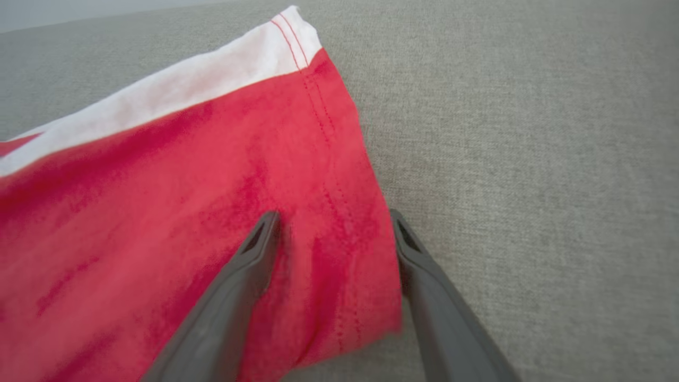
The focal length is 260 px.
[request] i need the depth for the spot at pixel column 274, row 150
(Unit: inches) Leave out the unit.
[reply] 5.1
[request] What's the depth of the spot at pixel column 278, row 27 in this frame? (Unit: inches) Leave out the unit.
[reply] 6.1
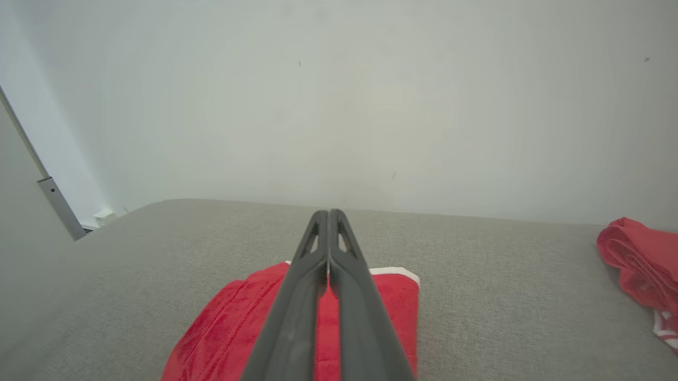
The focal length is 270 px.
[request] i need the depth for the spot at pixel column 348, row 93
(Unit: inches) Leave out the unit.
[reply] 21.8
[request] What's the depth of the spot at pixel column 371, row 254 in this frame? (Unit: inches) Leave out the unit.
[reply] 12.8
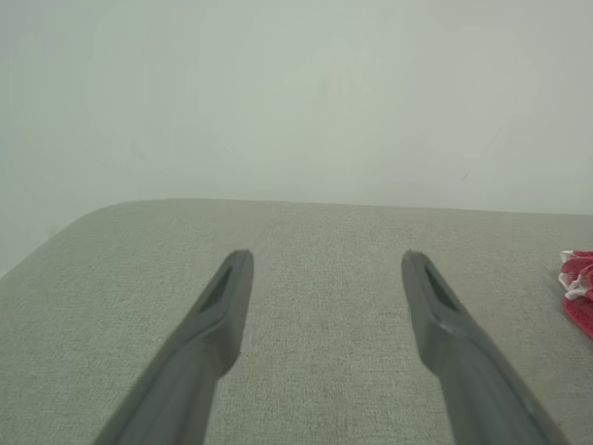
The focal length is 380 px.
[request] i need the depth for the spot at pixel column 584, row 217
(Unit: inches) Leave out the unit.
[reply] 19.3
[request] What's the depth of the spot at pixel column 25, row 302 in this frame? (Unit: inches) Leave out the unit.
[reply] 12.7
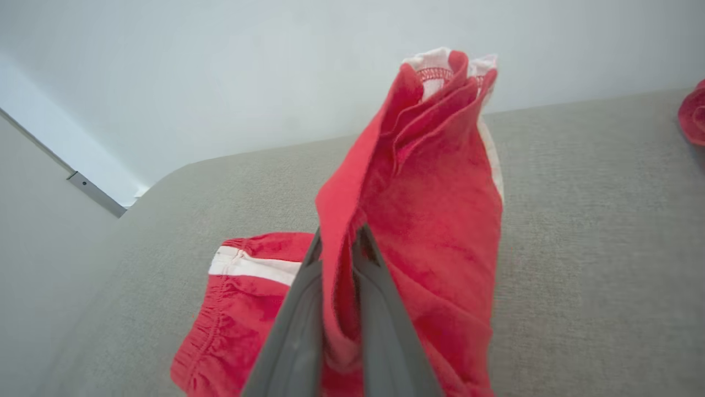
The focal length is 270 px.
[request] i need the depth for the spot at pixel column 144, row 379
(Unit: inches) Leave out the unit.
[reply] 9.3
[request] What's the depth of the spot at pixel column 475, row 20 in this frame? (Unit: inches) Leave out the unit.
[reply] 15.1
